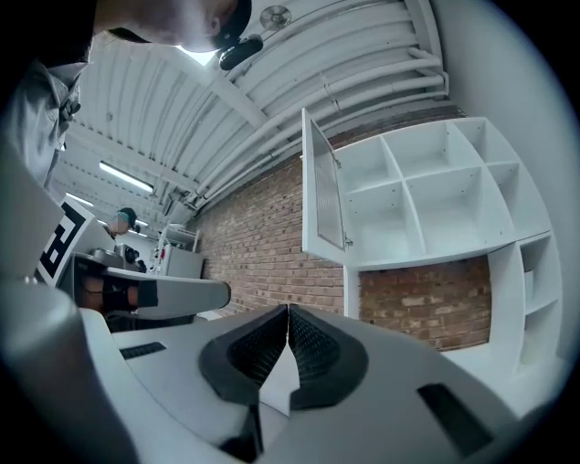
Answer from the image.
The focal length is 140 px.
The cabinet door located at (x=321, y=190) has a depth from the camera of 42.3 cm.
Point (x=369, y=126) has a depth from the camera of 103.2 cm.
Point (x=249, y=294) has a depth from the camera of 119.7 cm.
